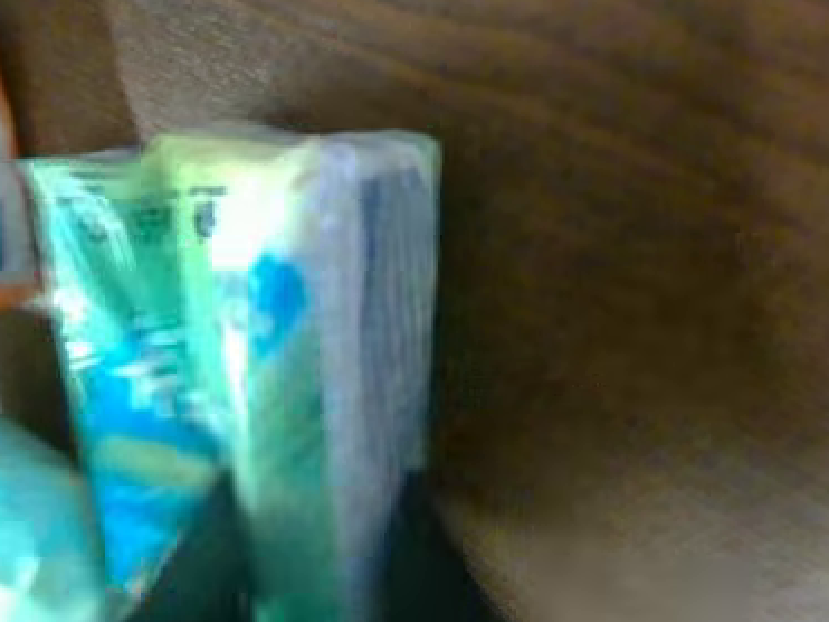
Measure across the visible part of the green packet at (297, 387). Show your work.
Real size: about 4.7 cm
Endpoints: (72, 387), (425, 387)
Size in pixels = 425 - 72 = 353 px
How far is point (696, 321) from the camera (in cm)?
8.1
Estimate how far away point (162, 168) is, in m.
0.091
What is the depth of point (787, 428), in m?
0.079
